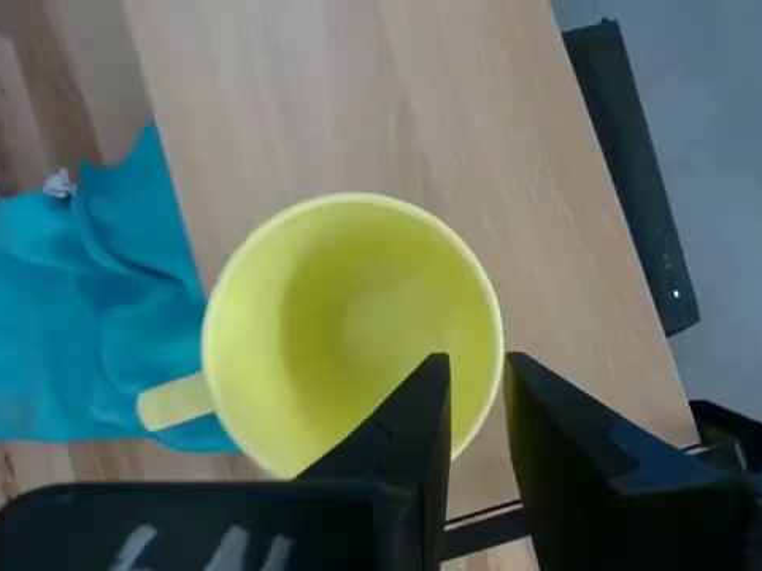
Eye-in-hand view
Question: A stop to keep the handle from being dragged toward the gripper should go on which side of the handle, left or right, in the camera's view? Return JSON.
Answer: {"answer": "right"}

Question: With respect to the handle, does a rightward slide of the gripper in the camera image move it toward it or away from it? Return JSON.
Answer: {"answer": "away from it"}

